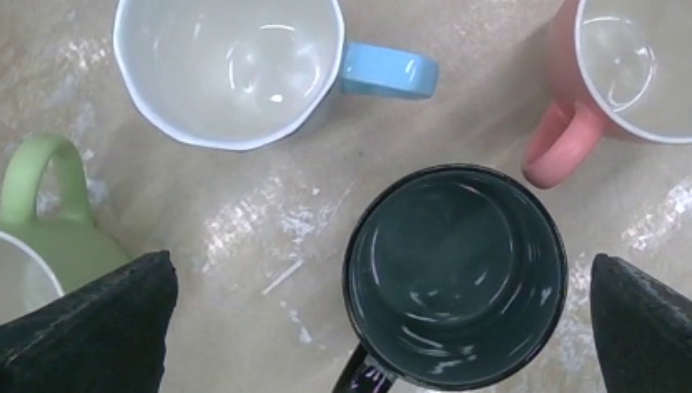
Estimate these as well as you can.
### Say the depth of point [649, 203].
Roughly 0.359 m.

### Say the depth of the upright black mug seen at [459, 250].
Roughly 0.358 m.

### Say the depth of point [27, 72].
Roughly 0.376 m.

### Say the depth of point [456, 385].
Roughly 0.282 m.

